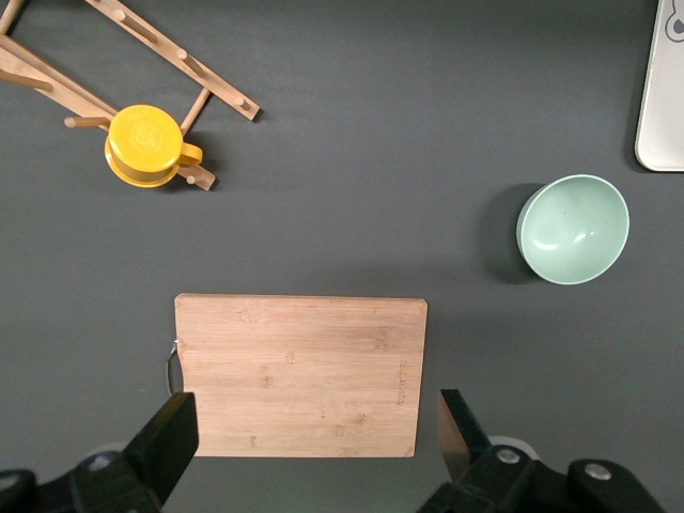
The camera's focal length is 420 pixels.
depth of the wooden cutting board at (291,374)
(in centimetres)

About 56.8 centimetres

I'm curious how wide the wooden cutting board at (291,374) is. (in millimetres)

About 326 millimetres

